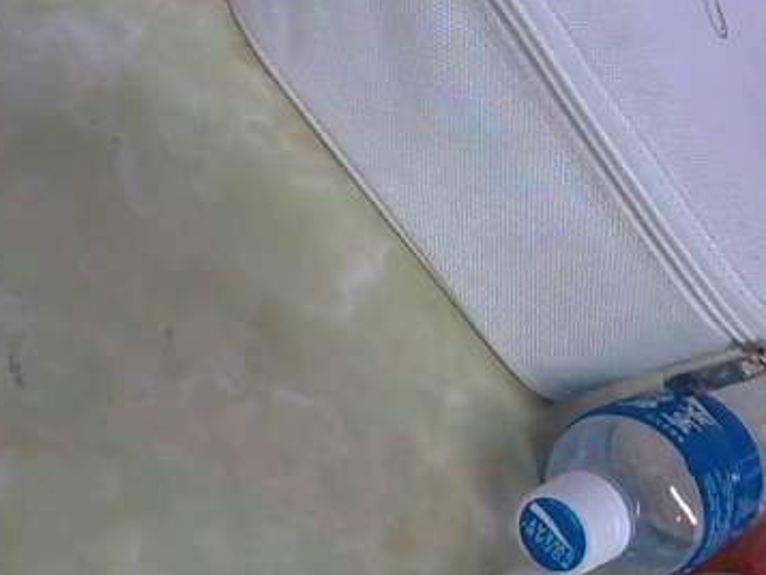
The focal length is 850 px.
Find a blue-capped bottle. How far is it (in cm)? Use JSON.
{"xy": [659, 479], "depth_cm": 27.5}
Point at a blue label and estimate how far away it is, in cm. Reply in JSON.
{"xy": [550, 528], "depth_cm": 26.6}
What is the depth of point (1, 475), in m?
0.199
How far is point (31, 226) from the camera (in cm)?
22.1
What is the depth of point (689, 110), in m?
0.273
